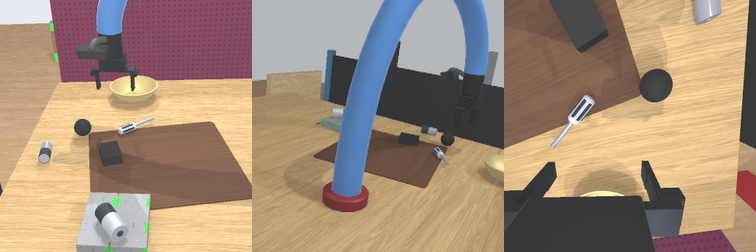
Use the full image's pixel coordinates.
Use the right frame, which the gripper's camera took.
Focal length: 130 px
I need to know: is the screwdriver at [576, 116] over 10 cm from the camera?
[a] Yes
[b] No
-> a
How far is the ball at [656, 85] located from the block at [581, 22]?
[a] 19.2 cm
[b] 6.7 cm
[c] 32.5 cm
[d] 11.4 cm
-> d
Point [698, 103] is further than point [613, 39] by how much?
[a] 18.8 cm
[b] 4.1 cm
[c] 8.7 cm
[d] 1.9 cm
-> b
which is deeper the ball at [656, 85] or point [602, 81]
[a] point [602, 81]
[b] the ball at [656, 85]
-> a
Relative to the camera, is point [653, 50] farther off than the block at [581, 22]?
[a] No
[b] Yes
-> b
